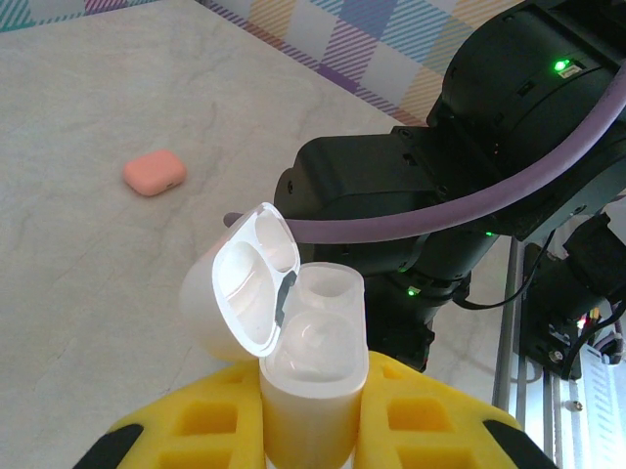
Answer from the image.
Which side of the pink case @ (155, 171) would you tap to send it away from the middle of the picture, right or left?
right
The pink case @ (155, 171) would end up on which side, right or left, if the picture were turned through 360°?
left
